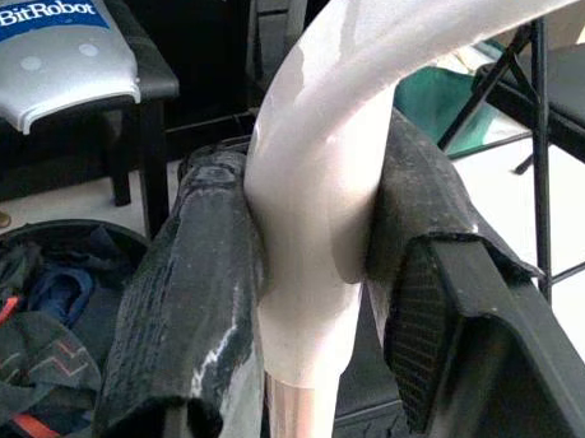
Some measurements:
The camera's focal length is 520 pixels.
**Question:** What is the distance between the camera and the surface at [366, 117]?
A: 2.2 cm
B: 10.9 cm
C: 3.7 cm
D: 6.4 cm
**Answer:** D

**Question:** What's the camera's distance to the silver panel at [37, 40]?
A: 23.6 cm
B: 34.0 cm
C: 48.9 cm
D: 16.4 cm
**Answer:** C

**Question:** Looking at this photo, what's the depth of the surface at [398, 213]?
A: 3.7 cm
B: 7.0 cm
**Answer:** B

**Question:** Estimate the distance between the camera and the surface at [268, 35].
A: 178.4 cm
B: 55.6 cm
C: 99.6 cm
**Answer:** C

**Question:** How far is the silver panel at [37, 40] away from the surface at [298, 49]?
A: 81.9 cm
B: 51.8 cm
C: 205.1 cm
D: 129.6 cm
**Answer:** B

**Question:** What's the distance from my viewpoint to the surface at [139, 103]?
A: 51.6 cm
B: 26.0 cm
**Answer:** A

